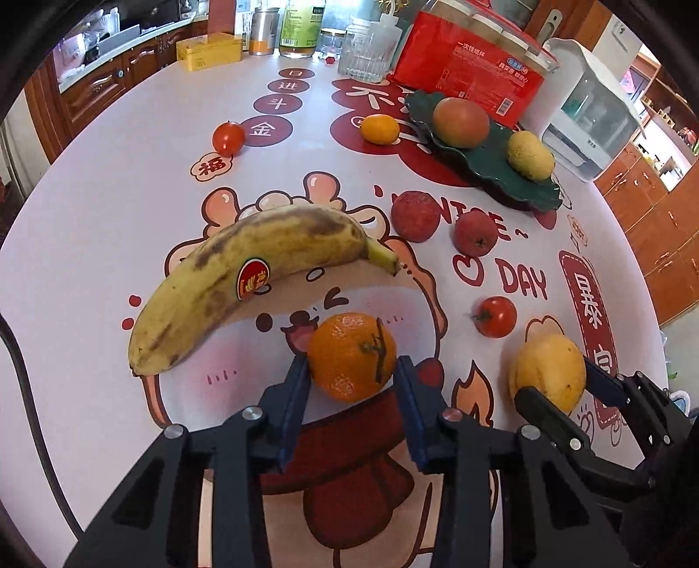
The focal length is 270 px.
the point at [272, 245] z-depth - 120 millimeters.
far object the point at [437, 395] vs the point at [451, 289] - The point at [451, 289].
the point at [320, 407] depth estimate - 122 millimeters.
distance from camera to the point at [336, 368] - 103 millimeters.
